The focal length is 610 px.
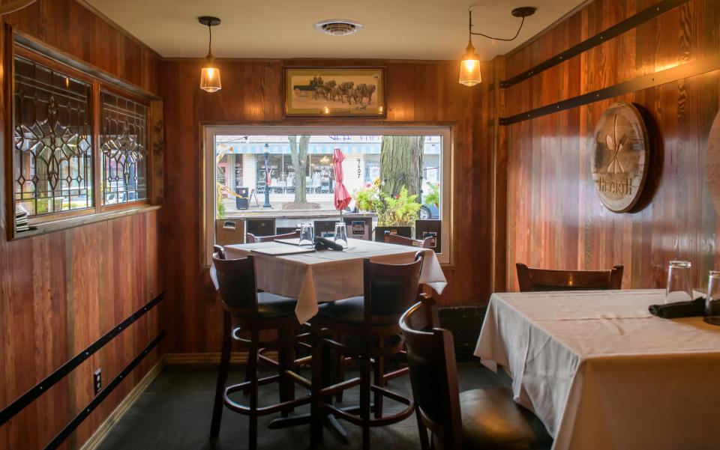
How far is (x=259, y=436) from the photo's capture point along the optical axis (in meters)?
3.34

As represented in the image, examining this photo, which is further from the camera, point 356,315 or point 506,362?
point 356,315

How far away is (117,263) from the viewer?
366 cm

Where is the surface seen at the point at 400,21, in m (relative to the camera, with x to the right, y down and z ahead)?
(0.24, -1.22, 3.62)

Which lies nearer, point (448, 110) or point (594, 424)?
point (594, 424)

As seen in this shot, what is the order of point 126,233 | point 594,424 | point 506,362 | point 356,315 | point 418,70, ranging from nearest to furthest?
point 594,424
point 506,362
point 356,315
point 126,233
point 418,70

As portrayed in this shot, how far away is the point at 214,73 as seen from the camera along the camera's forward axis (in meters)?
3.65

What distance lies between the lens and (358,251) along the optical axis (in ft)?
11.4

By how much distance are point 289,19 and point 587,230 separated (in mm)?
2103

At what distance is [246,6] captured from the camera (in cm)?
333

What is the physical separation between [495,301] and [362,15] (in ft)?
6.56

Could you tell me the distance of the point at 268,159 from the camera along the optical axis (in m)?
4.81

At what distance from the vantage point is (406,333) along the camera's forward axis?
177cm

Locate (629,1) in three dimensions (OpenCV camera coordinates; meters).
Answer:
(1.28, -1.06, 2.87)

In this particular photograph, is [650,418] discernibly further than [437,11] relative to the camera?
No

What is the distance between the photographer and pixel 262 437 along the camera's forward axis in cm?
333

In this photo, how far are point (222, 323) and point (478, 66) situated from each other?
2.73 meters

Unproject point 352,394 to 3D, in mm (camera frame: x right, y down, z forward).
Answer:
(-52, 1116, 3986)

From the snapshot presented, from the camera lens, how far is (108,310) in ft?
11.5

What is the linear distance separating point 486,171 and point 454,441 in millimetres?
3336

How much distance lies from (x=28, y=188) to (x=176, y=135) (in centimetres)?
199

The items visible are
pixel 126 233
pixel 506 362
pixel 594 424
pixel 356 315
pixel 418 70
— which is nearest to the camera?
pixel 594 424

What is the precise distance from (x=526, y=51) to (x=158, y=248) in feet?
9.93
